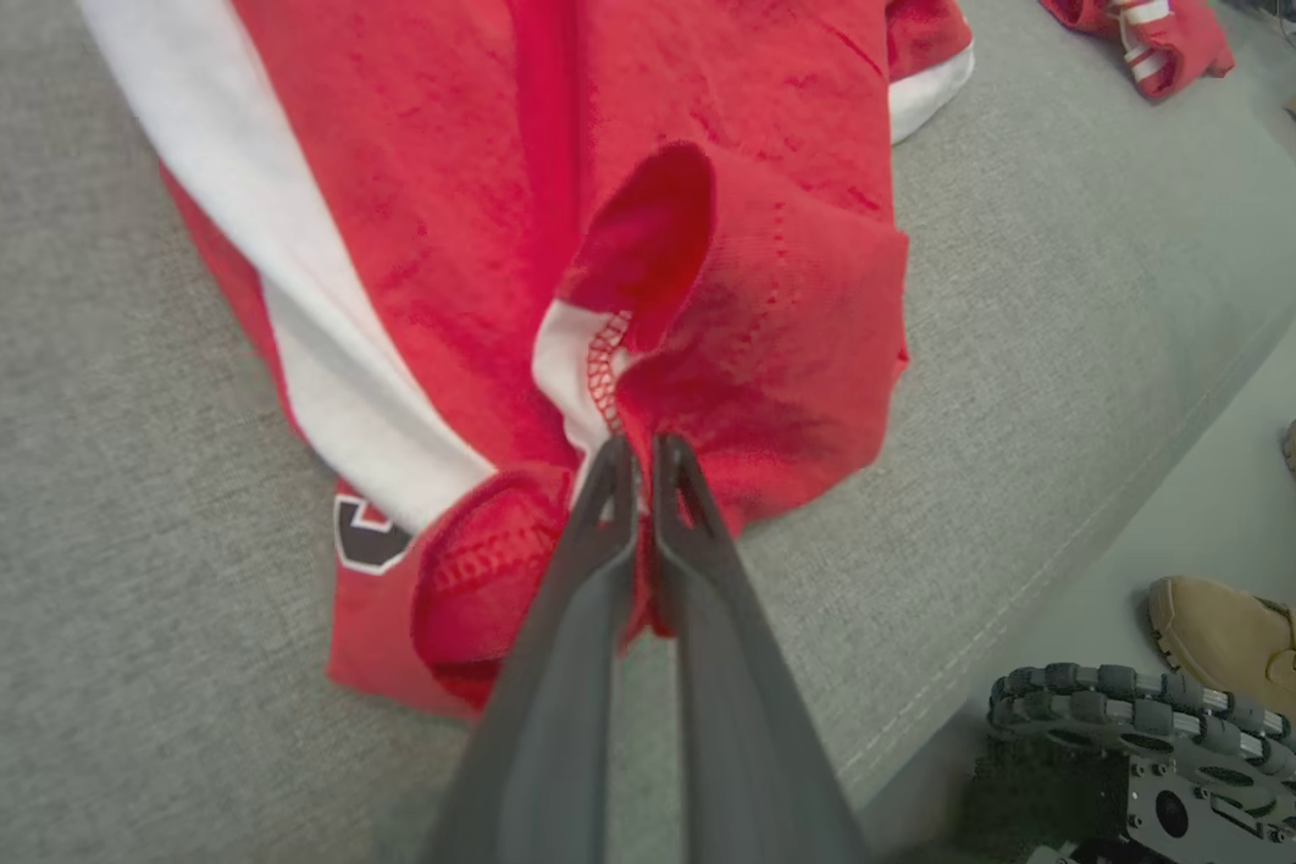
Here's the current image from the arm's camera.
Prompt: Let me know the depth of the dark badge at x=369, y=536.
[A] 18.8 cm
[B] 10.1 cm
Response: B

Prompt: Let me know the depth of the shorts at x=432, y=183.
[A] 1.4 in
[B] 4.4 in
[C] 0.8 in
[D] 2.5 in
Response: B

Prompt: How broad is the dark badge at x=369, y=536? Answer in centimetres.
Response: 1.3 cm.

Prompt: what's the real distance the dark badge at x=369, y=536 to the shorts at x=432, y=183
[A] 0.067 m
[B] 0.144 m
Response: A

